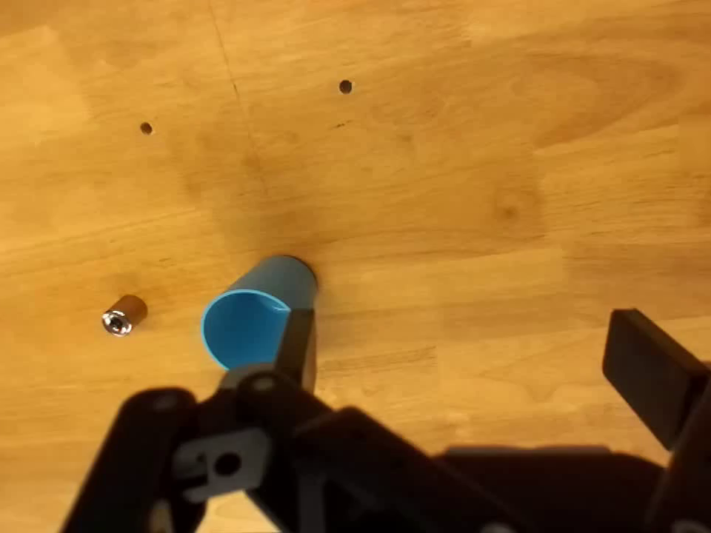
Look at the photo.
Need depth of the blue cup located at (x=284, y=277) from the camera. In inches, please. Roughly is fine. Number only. 16
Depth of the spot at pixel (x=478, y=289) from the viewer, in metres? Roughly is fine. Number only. 0.43
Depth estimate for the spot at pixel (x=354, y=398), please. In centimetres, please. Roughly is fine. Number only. 50
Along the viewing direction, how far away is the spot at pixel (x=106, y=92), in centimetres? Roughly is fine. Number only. 41
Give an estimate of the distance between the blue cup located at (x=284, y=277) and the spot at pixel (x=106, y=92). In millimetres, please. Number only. 193
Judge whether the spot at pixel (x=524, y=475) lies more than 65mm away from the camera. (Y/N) Y.
